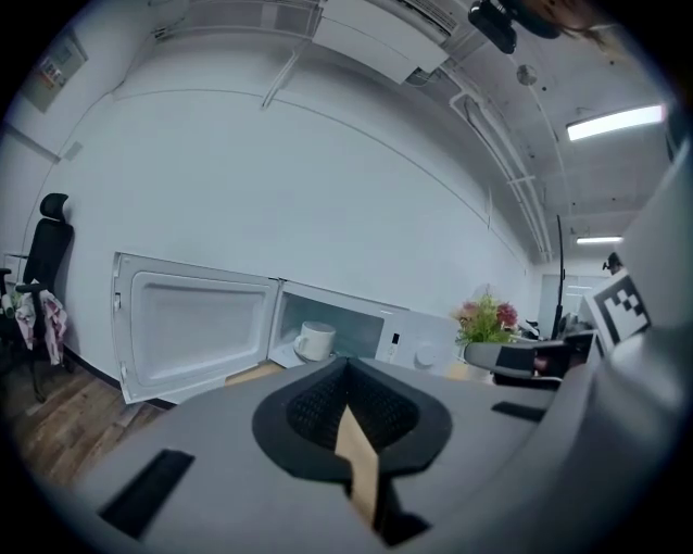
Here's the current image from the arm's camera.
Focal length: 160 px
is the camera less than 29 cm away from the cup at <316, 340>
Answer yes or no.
No.
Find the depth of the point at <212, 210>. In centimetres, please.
Approx. 67.7 cm.
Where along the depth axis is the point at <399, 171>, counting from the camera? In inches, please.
Approx. 44.2 in.
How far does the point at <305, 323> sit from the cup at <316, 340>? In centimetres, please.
Approx. 6.9 cm.
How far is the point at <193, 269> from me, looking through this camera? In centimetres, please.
Approx. 21.8 cm.
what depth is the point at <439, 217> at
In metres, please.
Approx. 1.296 m.
